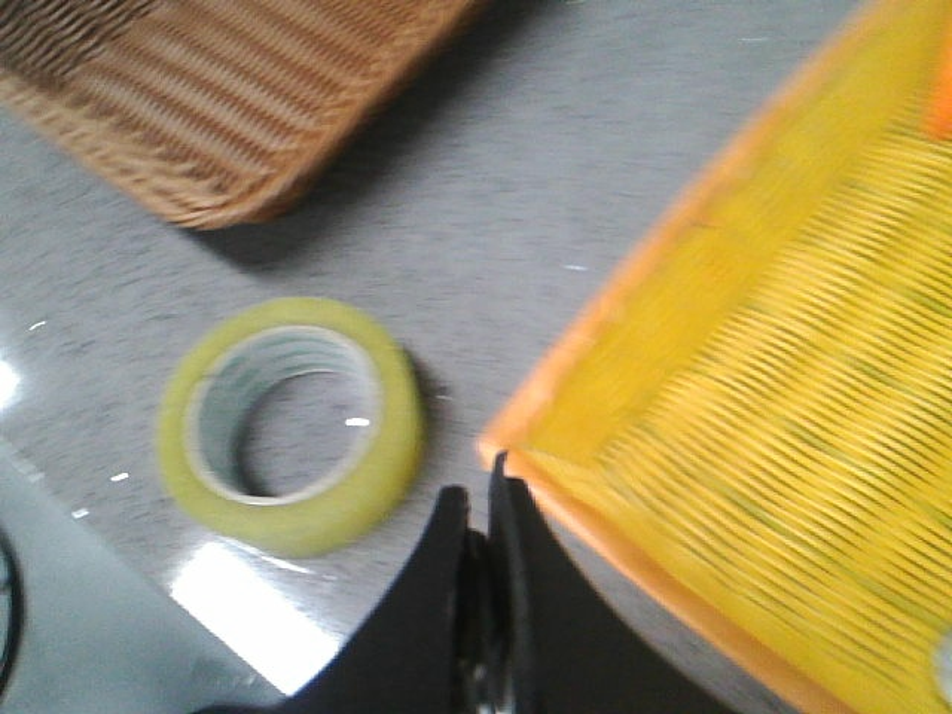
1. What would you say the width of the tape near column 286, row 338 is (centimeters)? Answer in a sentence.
A grasp on the tape near column 286, row 338 requires a jaw opening of about 11.5cm.
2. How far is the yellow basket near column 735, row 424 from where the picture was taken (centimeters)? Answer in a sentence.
The yellow basket near column 735, row 424 is at a depth of 33.9cm.
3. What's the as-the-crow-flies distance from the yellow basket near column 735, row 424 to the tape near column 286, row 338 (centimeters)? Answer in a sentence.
The vector from the yellow basket near column 735, row 424 to the tape near column 286, row 338 has a length of 21.1cm.
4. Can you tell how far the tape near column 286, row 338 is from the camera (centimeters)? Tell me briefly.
The depth of the tape near column 286, row 338 is 33.9cm.
